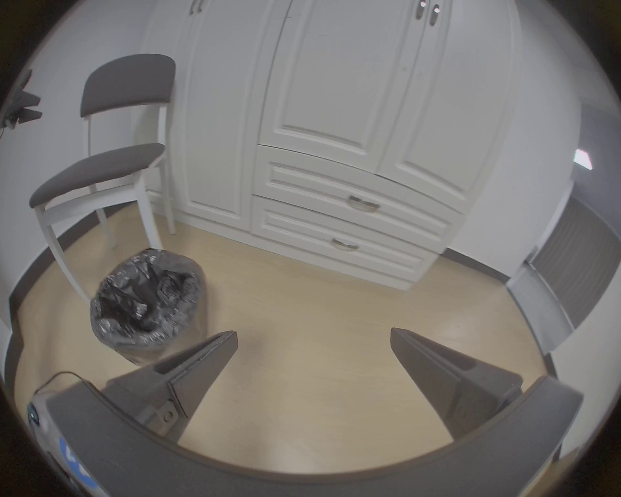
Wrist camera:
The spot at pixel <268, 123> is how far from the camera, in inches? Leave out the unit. 17.5
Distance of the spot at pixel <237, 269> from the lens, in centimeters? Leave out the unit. 64.1
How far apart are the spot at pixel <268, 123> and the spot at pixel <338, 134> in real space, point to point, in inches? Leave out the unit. 8.8
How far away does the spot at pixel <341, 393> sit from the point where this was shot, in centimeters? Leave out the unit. 37.5
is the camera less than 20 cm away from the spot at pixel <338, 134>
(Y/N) N
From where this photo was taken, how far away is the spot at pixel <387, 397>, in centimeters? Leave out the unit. 37.7
